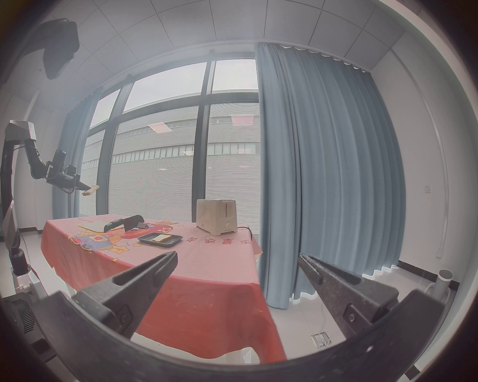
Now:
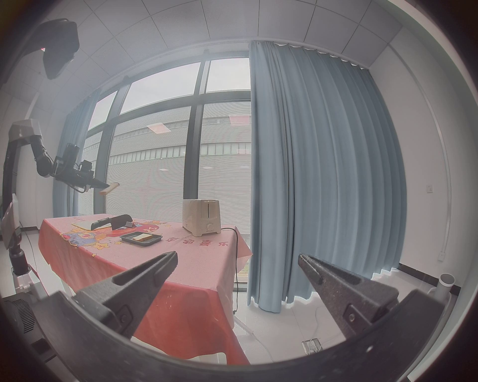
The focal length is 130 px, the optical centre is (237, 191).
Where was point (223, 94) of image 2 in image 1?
[229, 94]
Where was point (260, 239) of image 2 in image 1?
[269, 238]
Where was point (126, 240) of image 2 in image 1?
[145, 242]
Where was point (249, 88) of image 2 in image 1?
[255, 89]
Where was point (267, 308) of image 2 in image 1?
[275, 304]
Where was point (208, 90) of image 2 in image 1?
[214, 90]
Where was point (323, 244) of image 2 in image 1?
[328, 241]
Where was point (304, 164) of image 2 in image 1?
[310, 165]
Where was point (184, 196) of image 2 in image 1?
[193, 196]
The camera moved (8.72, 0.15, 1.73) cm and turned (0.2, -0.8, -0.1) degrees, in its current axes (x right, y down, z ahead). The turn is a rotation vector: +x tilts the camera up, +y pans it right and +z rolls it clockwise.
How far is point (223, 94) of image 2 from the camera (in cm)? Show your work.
Match in image 1: (229, 94)
Lens distortion: too large to triangulate
Depth by eye: about 116.8 cm
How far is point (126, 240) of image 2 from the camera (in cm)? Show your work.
Match in image 1: (145, 242)
Lens distortion: too large to triangulate
Depth by eye: about 37.7 cm
